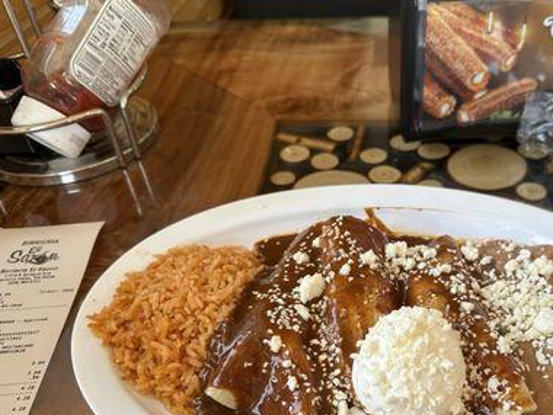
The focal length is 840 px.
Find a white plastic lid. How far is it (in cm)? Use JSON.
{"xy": [51, 137], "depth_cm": 58.8}
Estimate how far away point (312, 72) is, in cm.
73.9
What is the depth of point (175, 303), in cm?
47.8
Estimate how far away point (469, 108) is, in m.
0.60
